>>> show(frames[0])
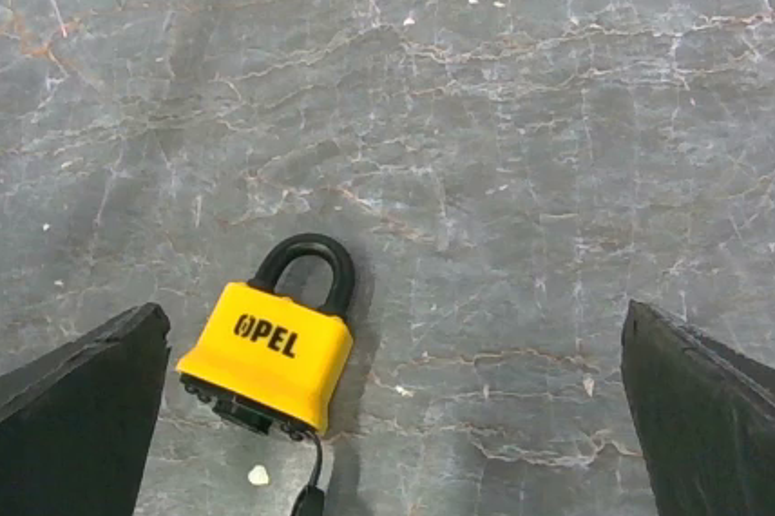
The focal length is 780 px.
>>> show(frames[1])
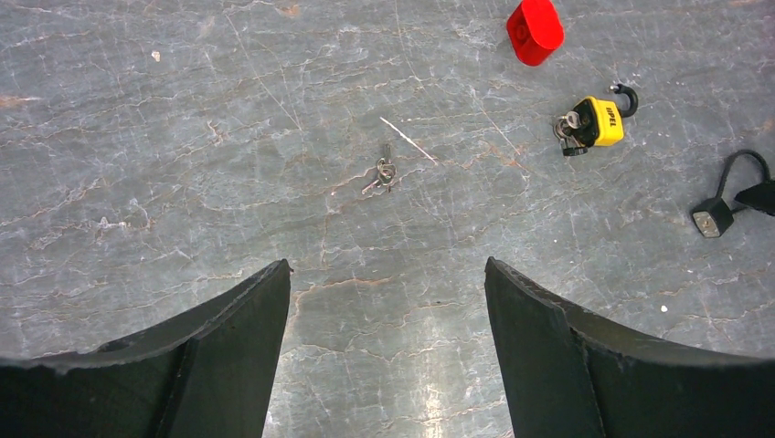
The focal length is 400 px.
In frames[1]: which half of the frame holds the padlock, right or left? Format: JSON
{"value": "right"}
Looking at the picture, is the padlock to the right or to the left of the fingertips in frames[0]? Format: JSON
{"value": "left"}
